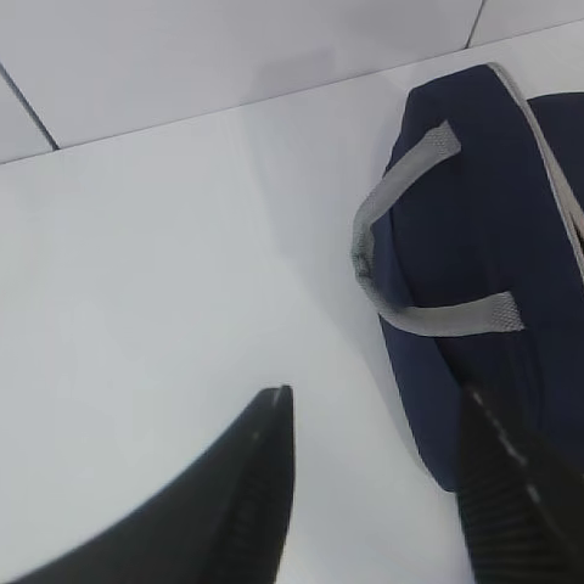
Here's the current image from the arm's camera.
Question for the scene: gripper goes 70 millimetres ahead in its facing direction — is the bag at x=500, y=243 still beyond it?
yes
How much left-right adjustment before the fingers are lined up with the bag at x=500, y=243?
right 58 millimetres
